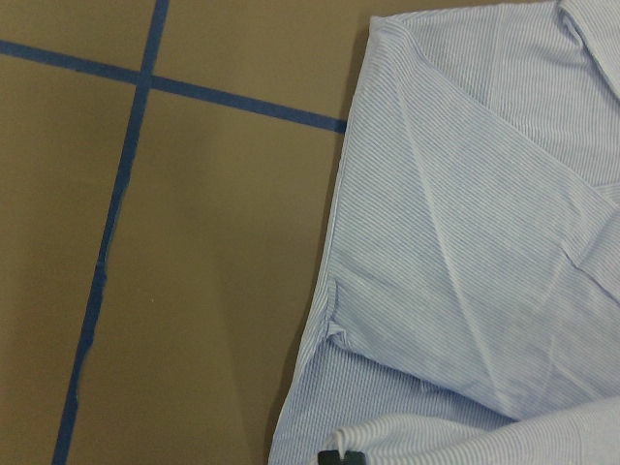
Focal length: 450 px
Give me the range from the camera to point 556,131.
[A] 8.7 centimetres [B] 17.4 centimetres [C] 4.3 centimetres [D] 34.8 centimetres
D
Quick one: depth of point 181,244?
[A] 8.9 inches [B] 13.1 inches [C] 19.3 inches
B
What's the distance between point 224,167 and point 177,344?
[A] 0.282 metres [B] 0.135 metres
B
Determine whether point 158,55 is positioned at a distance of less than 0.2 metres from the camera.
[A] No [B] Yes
A
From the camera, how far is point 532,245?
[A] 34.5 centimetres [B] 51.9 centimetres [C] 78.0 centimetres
A
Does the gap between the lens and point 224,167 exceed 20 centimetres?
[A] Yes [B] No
A
